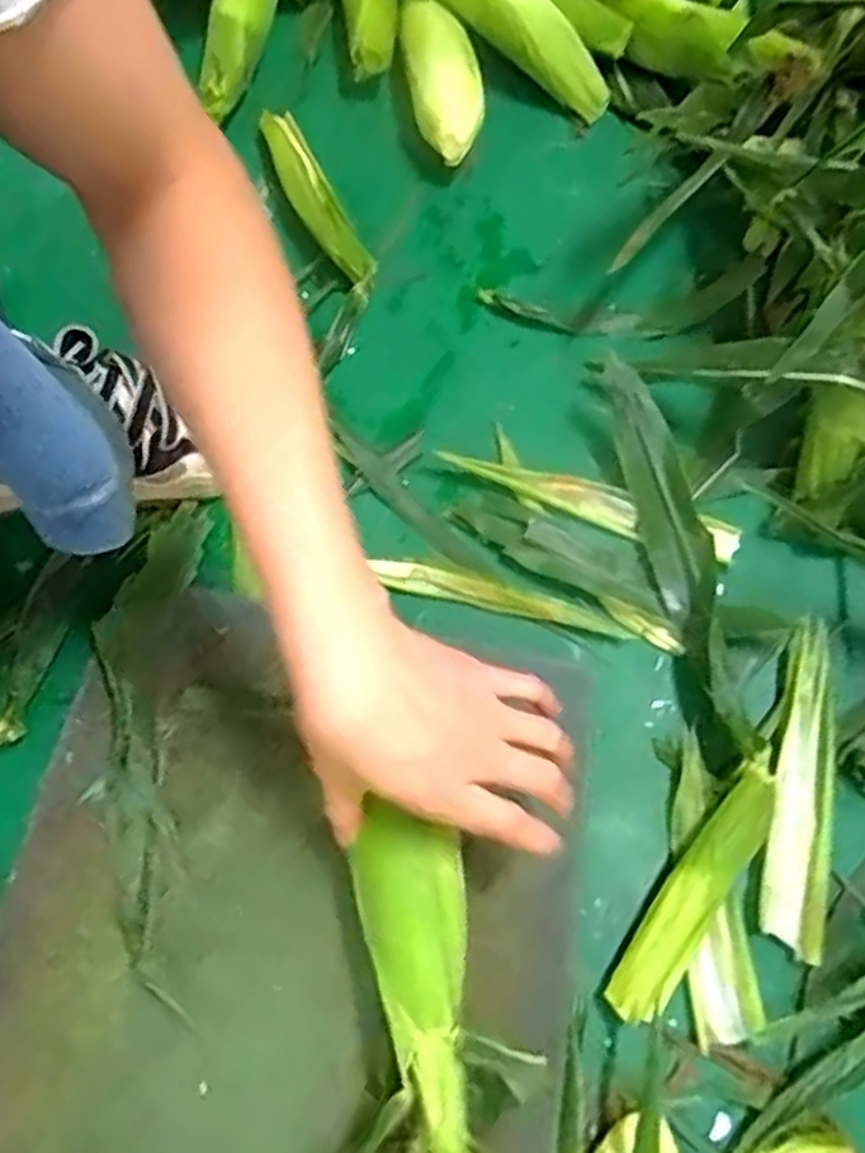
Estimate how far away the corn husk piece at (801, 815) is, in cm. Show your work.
Opposite edges: (821, 622), (788, 949)
Actual size: about 19.3 cm
Size in the image = sqrt((821 - 788)^2 + (949 - 622)^2) = 329 px
Focal length: about 850 px
Depth = focal length * actual size / size in the image = 850 * 19.3 / 329 = 49.9 cm
